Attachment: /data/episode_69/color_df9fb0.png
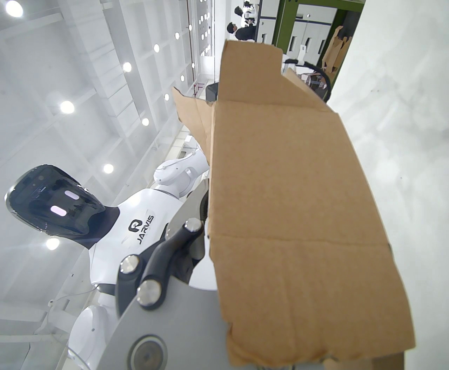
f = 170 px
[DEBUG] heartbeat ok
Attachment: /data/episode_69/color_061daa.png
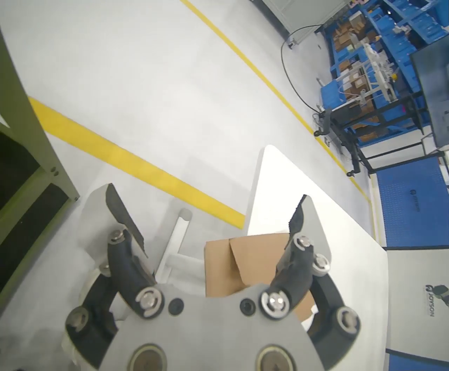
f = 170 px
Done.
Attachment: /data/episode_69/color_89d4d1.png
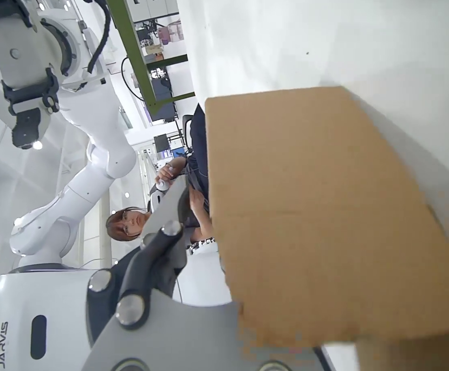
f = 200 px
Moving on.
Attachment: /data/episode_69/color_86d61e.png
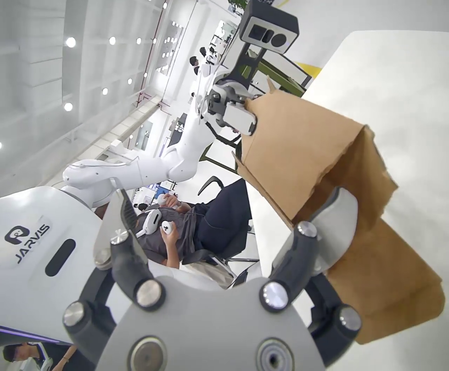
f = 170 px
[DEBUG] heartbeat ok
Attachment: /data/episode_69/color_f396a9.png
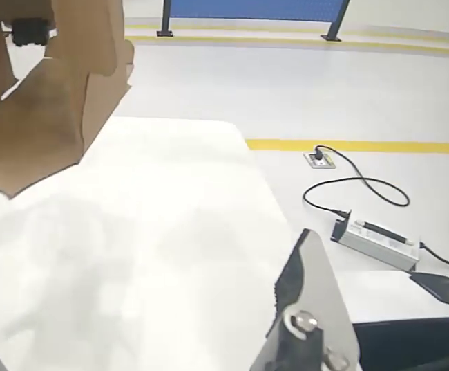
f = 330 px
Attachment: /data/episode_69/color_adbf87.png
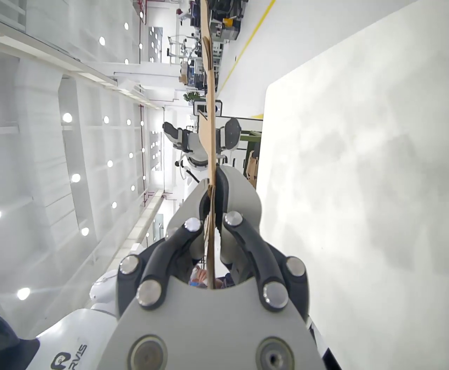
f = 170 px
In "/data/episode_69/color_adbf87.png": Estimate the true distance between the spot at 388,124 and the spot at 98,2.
678.0 cm.
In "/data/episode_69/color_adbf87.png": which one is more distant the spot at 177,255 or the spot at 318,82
The spot at 318,82.
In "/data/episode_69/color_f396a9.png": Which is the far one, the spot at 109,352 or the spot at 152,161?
The spot at 152,161.
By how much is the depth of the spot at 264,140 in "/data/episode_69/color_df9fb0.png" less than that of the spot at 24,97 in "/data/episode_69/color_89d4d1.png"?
5.7 cm.
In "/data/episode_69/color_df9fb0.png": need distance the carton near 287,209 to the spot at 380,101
42.8 cm.
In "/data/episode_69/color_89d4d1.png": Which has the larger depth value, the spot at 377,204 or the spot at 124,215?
The spot at 124,215.
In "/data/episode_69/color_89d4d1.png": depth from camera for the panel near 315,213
6.4 cm.
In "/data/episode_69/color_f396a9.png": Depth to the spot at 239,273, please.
41.0 cm.
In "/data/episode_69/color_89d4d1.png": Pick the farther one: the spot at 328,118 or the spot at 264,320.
The spot at 328,118.
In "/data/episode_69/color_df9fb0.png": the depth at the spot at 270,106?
9.5 cm.
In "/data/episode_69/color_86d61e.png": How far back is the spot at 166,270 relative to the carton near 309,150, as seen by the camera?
35.4 cm.
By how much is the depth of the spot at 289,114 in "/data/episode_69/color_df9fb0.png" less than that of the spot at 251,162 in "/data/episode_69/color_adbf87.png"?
104.9 cm.
